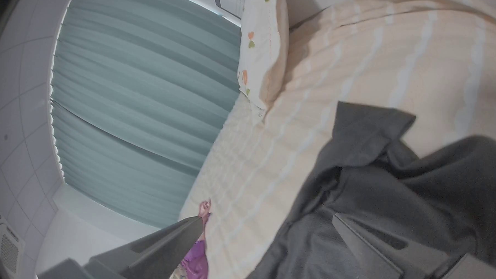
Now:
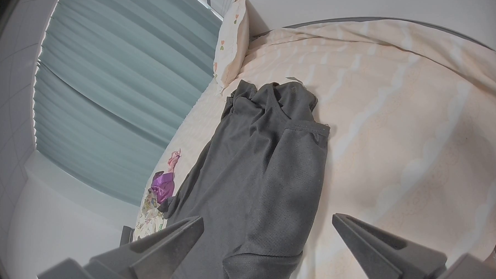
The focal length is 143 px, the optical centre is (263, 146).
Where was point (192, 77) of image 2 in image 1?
[214, 95]
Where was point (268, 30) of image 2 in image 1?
[319, 10]
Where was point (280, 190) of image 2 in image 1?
out of view
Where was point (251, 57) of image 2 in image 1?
[299, 55]
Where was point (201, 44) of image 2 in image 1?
[217, 57]
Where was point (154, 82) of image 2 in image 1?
[173, 107]
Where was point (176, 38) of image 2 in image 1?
[189, 54]
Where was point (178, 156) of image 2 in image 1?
[208, 213]
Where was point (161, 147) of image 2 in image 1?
[189, 175]
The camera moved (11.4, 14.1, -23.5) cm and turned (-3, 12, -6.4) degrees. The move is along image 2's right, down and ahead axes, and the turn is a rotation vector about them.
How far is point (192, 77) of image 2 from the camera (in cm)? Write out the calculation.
In image 1: (214, 95)
Lens distortion: too large to triangulate
Depth by eye ≈ 135.2 cm
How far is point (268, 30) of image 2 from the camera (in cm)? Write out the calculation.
In image 1: (319, 10)
Lens distortion: too large to triangulate
Depth by eye ≈ 54.6 cm
